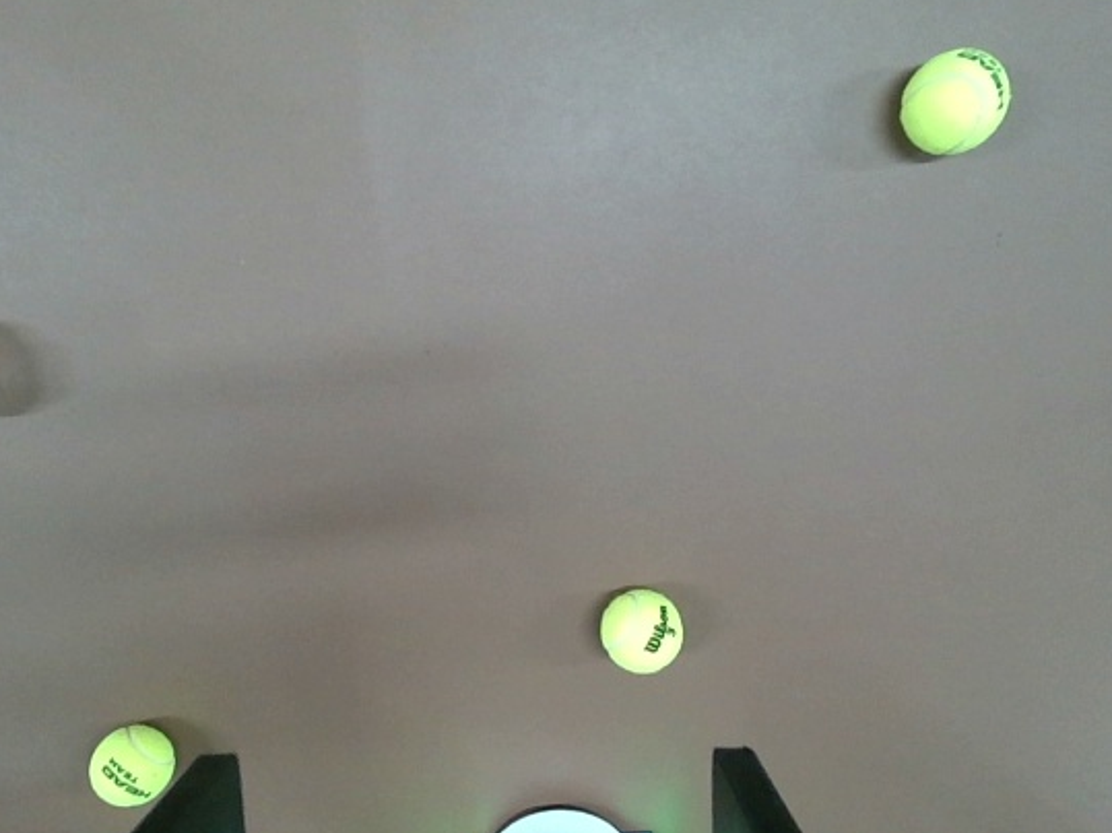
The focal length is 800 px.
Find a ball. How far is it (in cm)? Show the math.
Position in the image: (960, 95)
Edge pixels: (926, 63), (983, 138)
Size in pixels = sqrt((983 - 926)^2 + (138 - 63)^2) = 94 px
True size: about 6.5 cm
Distance = focal length * true size / size in pixels = 800 * 6.5 / 94 = 55.3 cm
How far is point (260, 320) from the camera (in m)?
0.623
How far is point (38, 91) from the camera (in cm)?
57.1
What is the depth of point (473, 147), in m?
0.586
